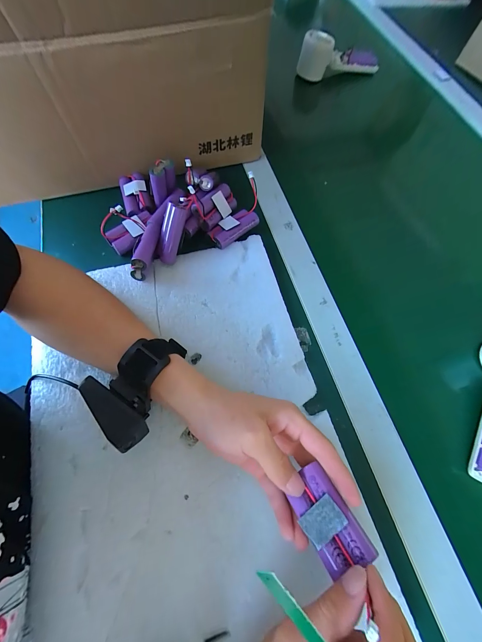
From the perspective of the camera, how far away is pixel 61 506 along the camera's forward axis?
0.755ft

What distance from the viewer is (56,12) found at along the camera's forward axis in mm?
221

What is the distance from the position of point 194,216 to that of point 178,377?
21.9cm

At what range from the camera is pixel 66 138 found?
0.309 meters

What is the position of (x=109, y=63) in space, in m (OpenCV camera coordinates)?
(-0.131, -0.257, 0.267)

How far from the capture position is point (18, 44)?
0.232 m

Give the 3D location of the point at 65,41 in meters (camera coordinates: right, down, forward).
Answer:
(-0.158, -0.251, 0.240)

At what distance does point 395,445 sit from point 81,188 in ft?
1.626

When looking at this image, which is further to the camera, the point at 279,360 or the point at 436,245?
the point at 436,245

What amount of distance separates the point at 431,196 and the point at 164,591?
3.789 ft

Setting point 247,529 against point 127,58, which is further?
point 127,58

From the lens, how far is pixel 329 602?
0.158 meters

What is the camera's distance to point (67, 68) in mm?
253

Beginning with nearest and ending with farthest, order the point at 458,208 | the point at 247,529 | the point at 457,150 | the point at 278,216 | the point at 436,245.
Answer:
1. the point at 247,529
2. the point at 278,216
3. the point at 457,150
4. the point at 458,208
5. the point at 436,245

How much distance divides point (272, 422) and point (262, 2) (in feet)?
1.257

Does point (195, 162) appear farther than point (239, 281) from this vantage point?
Yes

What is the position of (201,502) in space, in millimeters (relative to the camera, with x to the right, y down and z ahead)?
(-35, 162, 238)

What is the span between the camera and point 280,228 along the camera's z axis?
0.372 meters

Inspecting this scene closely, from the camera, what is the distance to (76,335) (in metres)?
0.239

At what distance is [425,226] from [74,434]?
1.206m

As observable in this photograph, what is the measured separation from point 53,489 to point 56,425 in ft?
0.177

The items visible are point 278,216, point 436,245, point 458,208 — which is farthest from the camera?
point 436,245

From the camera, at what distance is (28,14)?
0.217 meters
